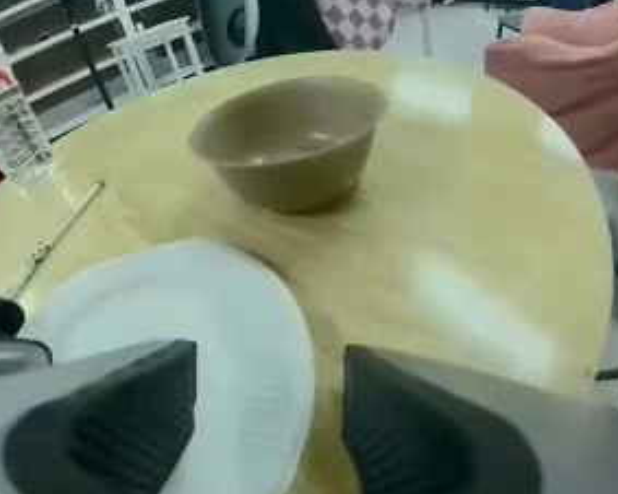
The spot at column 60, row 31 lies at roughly 195.9 cm from the camera.
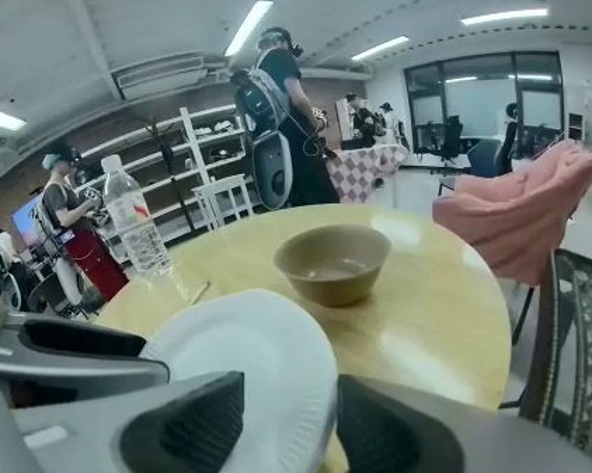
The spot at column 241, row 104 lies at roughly 116.6 cm from the camera.
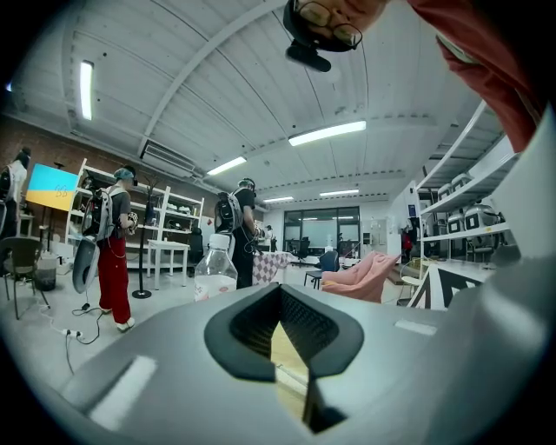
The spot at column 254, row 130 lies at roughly 207.2 cm from the camera.
